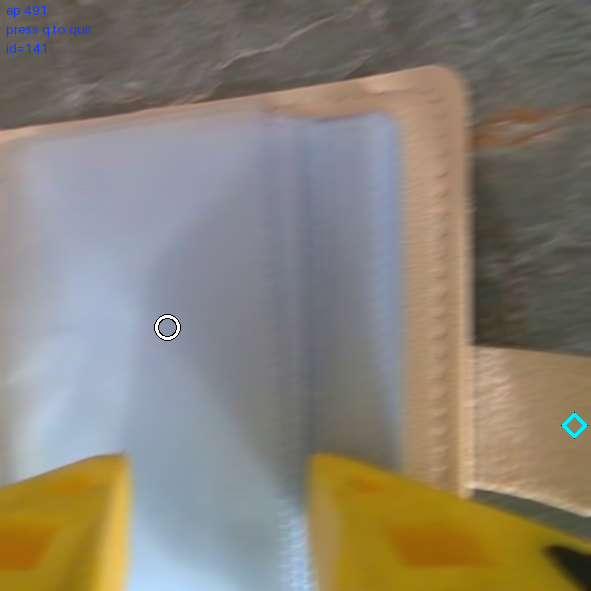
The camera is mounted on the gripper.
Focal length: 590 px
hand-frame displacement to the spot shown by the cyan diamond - 0.050 m right, then 0.015 m up, then 0.004 m back
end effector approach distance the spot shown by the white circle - 0.019 m
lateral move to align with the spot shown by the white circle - 0.009 m left
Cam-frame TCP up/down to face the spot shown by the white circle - up
